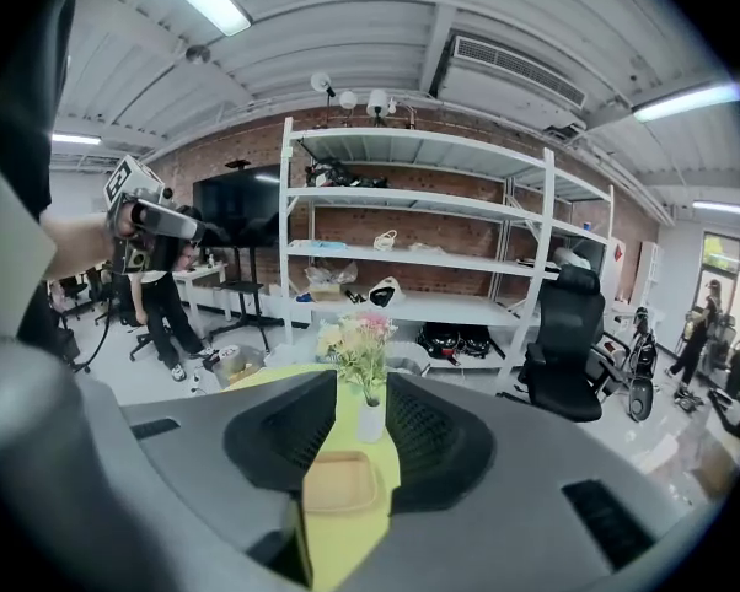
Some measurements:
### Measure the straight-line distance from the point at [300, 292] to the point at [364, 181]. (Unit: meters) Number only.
1.055

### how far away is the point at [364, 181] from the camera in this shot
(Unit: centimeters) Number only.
116.7

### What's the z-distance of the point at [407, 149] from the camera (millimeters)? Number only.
1216

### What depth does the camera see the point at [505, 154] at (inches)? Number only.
37.2

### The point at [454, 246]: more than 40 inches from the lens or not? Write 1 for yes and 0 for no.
1

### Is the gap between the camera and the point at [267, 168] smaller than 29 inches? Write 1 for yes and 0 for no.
0

